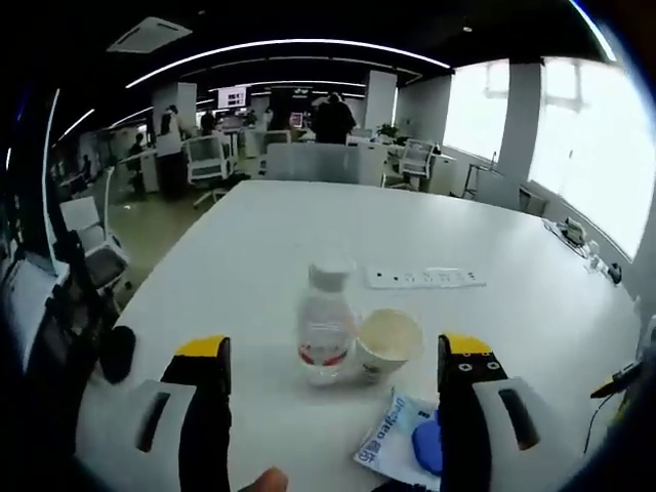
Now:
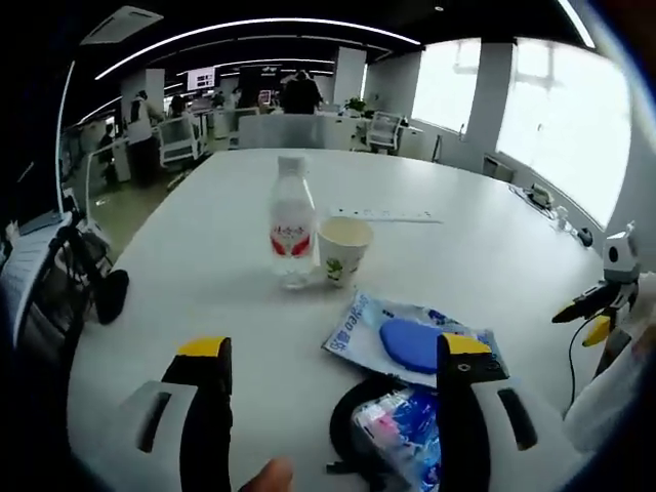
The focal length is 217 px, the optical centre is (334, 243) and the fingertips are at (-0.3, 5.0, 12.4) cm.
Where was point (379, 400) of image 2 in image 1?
out of view
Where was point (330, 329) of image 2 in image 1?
[361, 437]
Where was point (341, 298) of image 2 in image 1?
[376, 397]
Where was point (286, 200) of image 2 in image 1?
[320, 316]
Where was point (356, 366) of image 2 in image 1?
[384, 477]
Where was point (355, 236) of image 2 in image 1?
[398, 331]
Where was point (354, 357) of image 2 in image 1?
[382, 468]
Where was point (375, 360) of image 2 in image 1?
[404, 469]
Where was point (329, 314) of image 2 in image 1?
[361, 417]
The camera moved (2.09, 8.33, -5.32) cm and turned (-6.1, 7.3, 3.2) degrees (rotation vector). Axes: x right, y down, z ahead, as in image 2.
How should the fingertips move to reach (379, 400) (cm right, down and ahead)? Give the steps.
Match in image 1: out of view, so can't triangulate
Estimated depth ≈ 15.7 cm
Right of the camera ≈ 4.2 cm
Down from the camera ≈ 14.3 cm
Offset = (right, down, depth) - fingertips = (4.2, 14.3, 15.7) - (-0.3, 5.0, 12.4) = (4.5, 9.3, 3.3) cm
Is that point where the fingertips would close? no
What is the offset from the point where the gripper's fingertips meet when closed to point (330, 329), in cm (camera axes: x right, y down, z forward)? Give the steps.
Match in image 1: (361, 437)
Lens distortion: too large to triangulate
Estimated depth ≈ 24.7 cm
Right of the camera ≈ -0.4 cm
Down from the camera ≈ 10.3 cm
Offset = (right, down, depth) - fingertips = (-0.4, 10.3, 24.7) - (-0.3, 5.0, 12.4) = (-0.1, 5.3, 12.3) cm
Is that point where the fingertips would close? no
